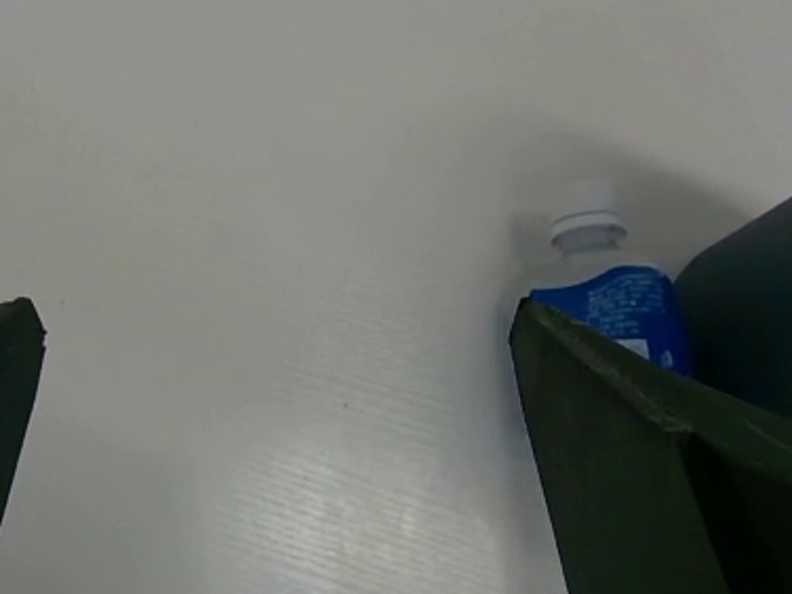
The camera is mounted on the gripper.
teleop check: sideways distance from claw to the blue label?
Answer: That's 14 centimeters right.
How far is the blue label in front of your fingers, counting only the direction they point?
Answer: The blue label is 11 centimeters ahead.
